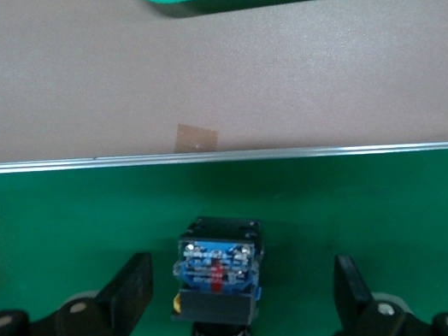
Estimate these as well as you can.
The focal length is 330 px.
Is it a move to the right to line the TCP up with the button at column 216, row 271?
No.
